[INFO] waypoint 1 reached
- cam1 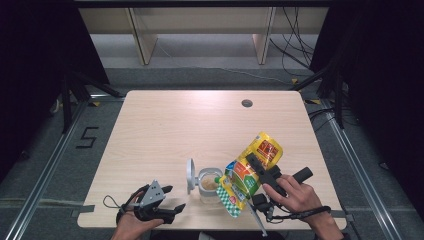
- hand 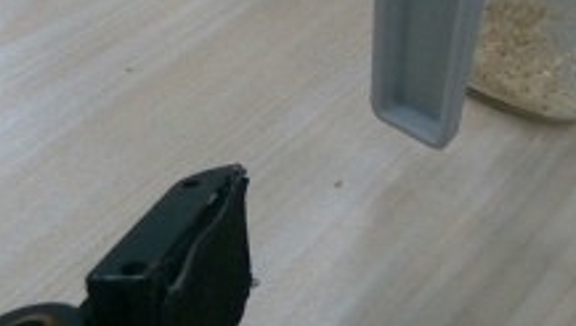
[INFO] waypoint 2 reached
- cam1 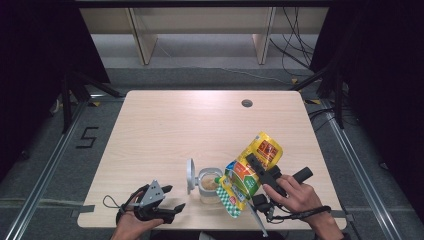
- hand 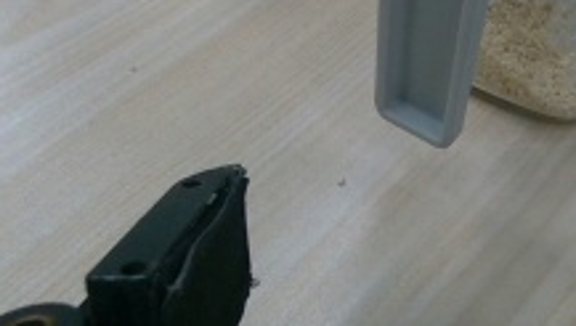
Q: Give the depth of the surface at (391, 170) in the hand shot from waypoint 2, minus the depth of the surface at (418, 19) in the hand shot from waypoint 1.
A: 4.4 centimeters
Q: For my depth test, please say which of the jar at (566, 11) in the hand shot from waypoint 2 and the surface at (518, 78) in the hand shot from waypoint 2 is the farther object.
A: the surface at (518, 78) in the hand shot from waypoint 2
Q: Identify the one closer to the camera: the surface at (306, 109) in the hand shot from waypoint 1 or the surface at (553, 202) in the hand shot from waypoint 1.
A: the surface at (553, 202) in the hand shot from waypoint 1
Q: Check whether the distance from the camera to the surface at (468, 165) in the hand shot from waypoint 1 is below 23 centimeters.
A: yes
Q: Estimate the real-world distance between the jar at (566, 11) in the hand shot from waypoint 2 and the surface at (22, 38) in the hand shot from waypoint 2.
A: 17.4 centimeters
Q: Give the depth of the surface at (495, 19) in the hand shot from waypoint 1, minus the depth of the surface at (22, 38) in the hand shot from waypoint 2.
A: -7.0 centimeters
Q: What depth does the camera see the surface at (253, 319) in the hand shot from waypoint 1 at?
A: 14.0 centimeters
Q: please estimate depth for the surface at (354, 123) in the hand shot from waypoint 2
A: 17.0 centimeters
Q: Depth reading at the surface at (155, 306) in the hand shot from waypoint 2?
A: 6.7 centimeters
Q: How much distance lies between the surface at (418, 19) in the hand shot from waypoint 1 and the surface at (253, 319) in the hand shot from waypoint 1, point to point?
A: 7.9 centimeters
